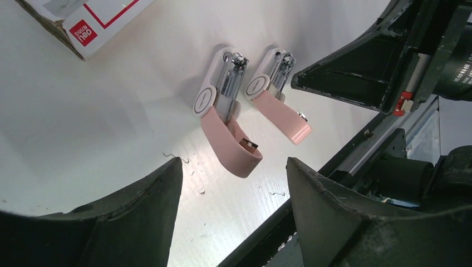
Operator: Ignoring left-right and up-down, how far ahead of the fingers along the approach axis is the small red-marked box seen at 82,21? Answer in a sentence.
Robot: Along the gripper's pointing direction, the small red-marked box seen at 82,21 lies ahead of the fingertips by 4.4 cm.
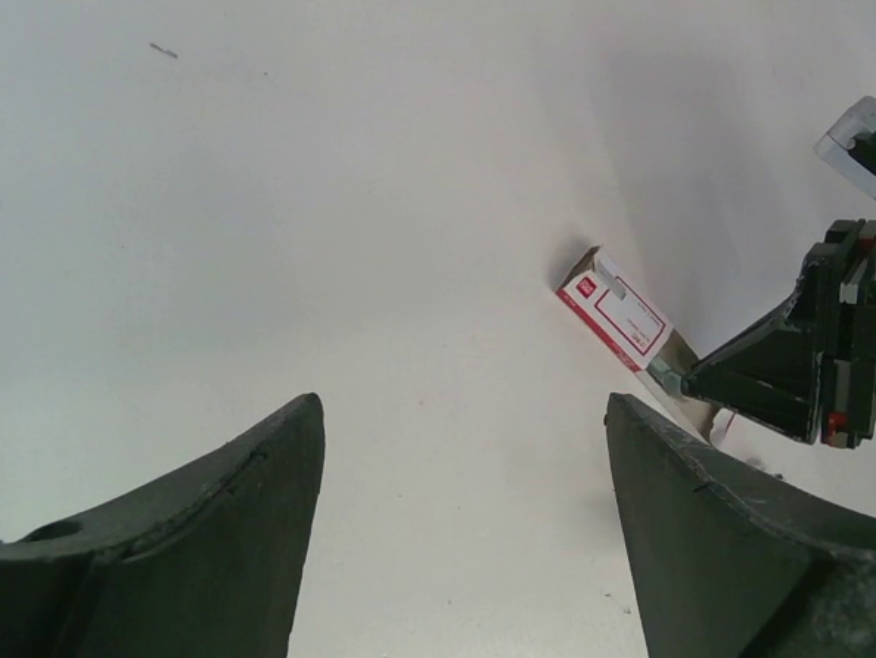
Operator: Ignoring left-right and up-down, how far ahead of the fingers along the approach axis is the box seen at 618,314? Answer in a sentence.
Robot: Along the gripper's pointing direction, the box seen at 618,314 lies ahead of the fingertips by 15.7 cm.
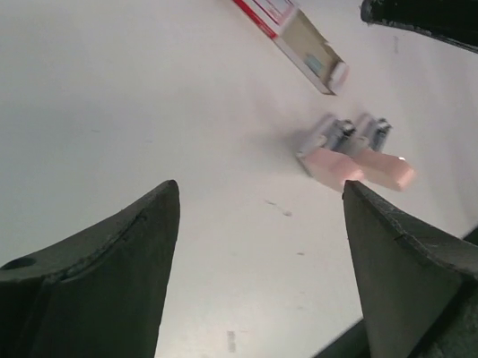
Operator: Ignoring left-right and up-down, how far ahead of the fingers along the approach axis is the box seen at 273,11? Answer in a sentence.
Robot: Along the gripper's pointing direction, the box seen at 273,11 lies ahead of the fingertips by 19.3 cm.
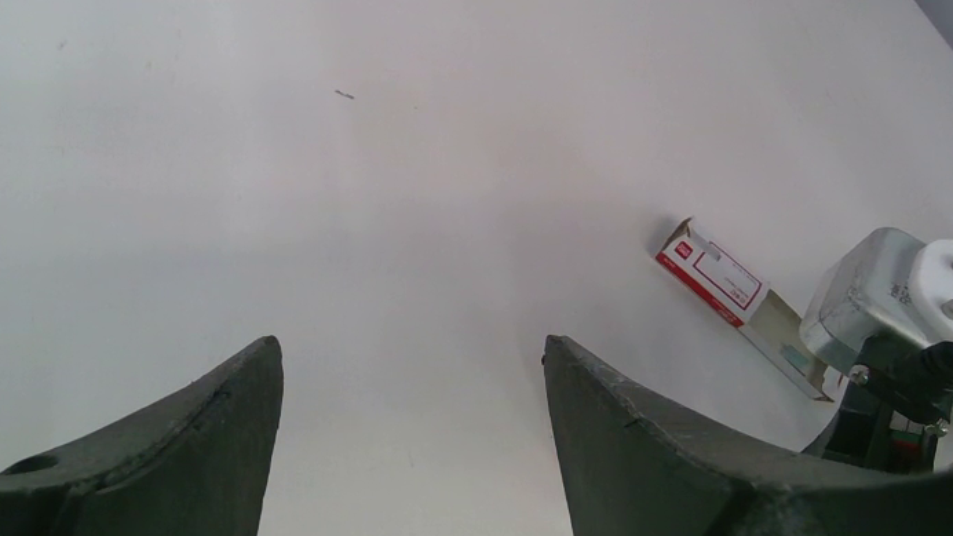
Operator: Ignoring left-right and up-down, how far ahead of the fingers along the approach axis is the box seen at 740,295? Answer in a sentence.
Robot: Along the gripper's pointing direction, the box seen at 740,295 lies ahead of the fingertips by 14.6 cm.
